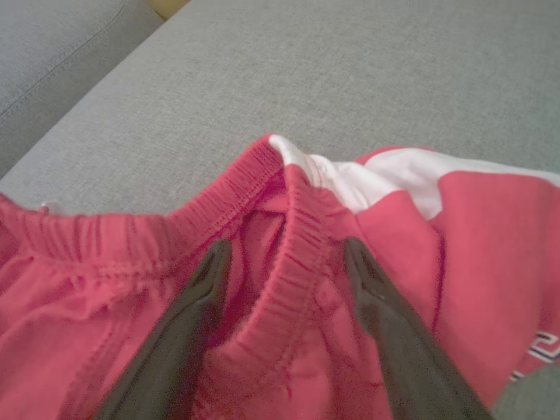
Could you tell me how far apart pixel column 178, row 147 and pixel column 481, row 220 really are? 0.162 m
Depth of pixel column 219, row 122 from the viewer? 0.185 m
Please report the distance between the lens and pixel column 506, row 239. 0.082 m
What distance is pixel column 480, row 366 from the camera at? 0.074 m
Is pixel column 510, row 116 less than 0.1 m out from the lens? no
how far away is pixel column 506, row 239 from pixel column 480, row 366 0.038 m
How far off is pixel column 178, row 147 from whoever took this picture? 0.179 m
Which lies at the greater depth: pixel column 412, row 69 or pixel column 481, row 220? pixel column 412, row 69
